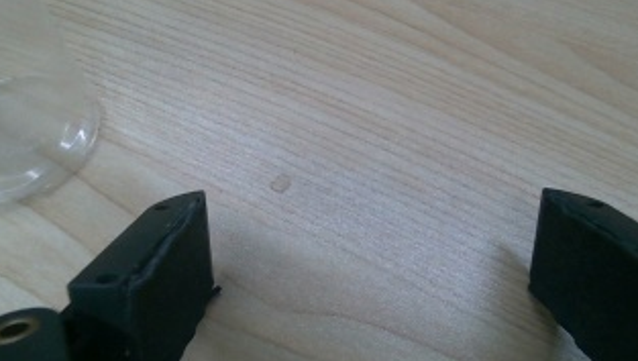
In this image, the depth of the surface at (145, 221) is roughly 7.8 cm.
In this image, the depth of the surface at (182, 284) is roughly 7.6 cm.
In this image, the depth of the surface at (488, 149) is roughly 12.0 cm.
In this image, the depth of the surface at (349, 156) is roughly 12.0 cm.
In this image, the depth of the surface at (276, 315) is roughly 10.0 cm.
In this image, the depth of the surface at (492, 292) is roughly 10.1 cm.
